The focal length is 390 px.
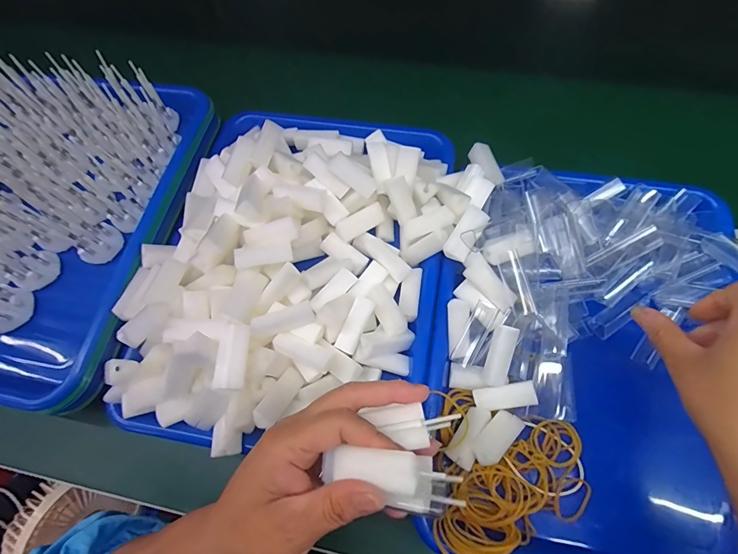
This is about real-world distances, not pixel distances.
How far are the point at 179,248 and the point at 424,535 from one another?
294mm

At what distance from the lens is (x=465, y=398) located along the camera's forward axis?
31.3 cm

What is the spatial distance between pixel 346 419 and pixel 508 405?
6.03 inches

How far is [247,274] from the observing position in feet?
1.033

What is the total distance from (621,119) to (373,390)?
54.69 inches

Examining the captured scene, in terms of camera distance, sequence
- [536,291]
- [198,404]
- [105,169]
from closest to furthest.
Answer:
[198,404], [536,291], [105,169]

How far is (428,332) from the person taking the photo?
12.57 inches

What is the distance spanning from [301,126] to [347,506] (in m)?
0.371

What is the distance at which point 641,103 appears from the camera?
1.205 meters

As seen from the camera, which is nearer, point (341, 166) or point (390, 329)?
point (390, 329)

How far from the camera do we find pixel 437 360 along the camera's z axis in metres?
0.311

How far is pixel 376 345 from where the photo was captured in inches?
11.84

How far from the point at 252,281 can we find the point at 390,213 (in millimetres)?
145

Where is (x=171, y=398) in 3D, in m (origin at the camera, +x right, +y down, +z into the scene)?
(-0.150, 0.093, 0.295)

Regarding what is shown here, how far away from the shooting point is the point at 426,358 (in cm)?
31.3

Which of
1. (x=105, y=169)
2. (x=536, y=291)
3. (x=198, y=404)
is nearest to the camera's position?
(x=198, y=404)

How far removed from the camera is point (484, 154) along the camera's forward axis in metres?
0.370

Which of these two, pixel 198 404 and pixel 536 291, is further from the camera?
pixel 536 291

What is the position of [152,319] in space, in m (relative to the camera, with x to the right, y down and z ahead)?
(-0.157, 0.031, 0.283)

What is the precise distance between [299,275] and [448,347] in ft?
0.441

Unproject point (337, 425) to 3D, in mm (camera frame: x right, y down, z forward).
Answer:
(-17, 77, 201)

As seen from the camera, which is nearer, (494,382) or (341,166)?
(494,382)

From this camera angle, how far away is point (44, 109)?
0.399 metres
